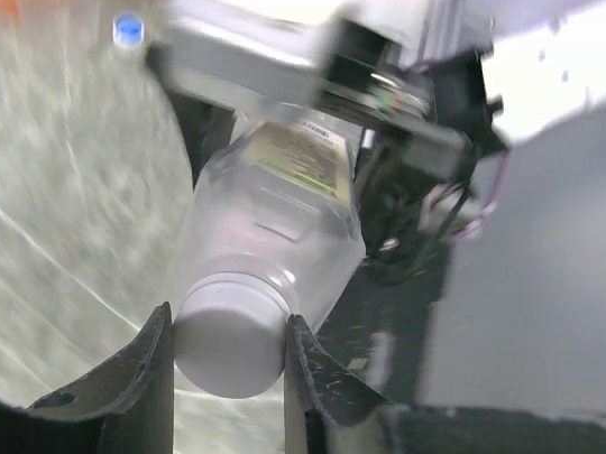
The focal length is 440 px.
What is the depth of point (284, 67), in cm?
10.5
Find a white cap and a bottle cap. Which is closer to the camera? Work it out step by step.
White cap: pixel (229, 326), depth ~ 12.5 cm
Bottle cap: pixel (127, 25), depth ~ 42.0 cm
Comparison: 12.5 < 42.0
Closer: white cap
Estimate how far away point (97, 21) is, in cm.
42.3
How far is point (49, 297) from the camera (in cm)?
35.5
